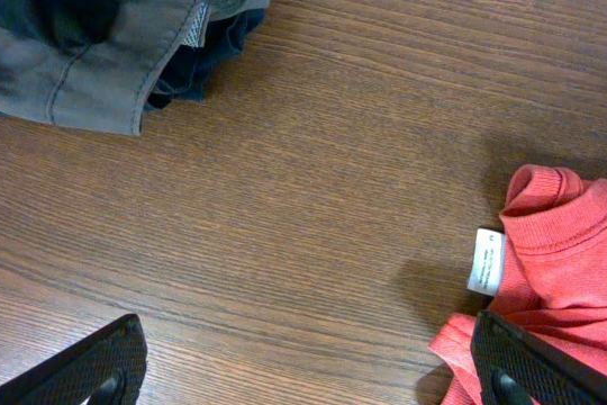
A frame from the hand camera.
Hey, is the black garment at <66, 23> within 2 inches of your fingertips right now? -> No
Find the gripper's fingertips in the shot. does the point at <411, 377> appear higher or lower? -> Lower
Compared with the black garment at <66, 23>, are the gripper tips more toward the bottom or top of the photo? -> Bottom
